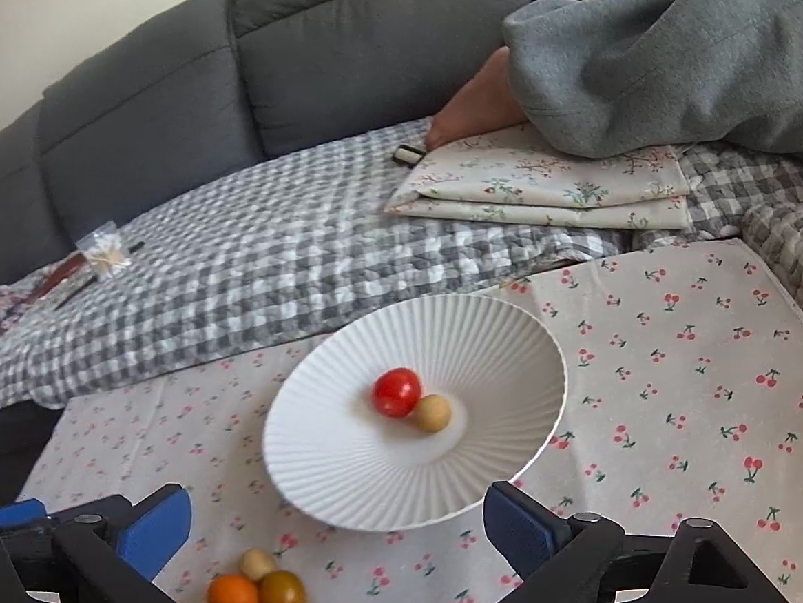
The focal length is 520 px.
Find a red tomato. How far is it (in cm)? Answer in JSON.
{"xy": [397, 391], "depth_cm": 36.8}
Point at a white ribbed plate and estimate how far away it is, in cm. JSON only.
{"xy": [358, 469], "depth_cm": 35.3}
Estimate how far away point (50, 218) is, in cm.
115.4
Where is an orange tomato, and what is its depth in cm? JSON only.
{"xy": [232, 594], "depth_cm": 29.4}
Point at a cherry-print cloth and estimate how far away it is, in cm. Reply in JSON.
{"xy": [706, 398], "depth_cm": 27.7}
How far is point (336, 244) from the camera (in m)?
0.539
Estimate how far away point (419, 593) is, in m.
0.279
